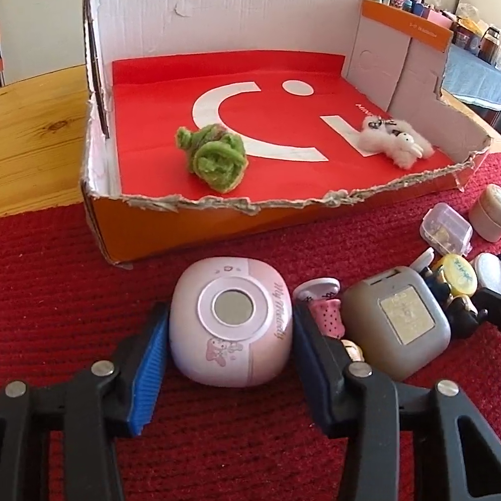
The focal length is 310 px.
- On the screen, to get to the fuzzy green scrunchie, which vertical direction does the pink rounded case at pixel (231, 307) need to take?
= up
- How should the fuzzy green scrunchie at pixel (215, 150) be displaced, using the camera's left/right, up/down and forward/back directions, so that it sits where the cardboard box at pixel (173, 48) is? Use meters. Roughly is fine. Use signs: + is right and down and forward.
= [-0.05, -0.13, 0.10]
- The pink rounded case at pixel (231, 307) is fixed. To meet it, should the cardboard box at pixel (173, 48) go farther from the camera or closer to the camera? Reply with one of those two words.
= closer
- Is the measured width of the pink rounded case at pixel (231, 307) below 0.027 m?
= no
